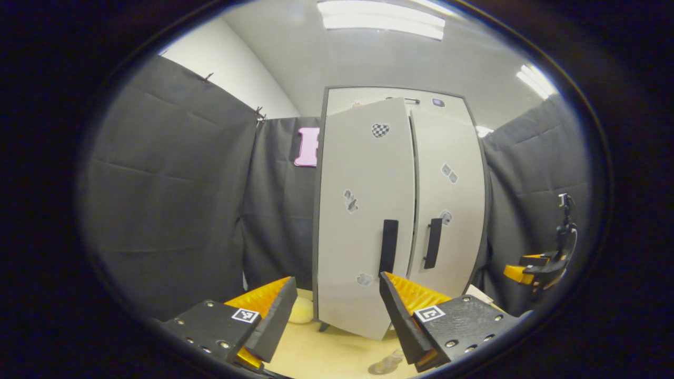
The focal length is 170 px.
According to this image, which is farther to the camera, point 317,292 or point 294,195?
point 294,195

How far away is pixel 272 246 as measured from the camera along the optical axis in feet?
3.123

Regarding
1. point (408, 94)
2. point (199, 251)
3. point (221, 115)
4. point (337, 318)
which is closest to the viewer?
point (337, 318)

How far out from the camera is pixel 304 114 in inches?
108.13

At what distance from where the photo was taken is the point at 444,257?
351 millimetres

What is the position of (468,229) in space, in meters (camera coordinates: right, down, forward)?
(0.366, 0.116, 0.349)

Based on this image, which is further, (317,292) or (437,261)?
(317,292)

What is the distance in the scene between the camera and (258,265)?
919mm

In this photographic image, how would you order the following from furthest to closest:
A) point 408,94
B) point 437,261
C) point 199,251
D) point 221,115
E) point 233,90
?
1. point 233,90
2. point 221,115
3. point 199,251
4. point 408,94
5. point 437,261

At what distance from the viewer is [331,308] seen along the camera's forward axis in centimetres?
41.7

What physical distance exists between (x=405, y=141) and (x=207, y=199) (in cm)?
98.2

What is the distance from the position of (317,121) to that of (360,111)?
834mm

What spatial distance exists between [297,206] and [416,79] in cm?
237.4

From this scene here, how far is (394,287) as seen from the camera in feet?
0.357

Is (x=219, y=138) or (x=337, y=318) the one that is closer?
(x=337, y=318)

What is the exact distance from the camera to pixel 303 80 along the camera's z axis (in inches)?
71.25

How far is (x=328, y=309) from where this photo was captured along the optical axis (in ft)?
1.381

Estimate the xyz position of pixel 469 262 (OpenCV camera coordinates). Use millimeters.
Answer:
(395, 236, 341)

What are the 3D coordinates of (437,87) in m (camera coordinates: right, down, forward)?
(1.469, -1.750, 1.648)

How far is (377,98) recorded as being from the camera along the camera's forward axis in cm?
48.6

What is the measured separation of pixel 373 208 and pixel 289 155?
2.884ft

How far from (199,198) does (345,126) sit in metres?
0.844

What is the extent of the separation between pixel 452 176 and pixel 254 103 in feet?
5.982
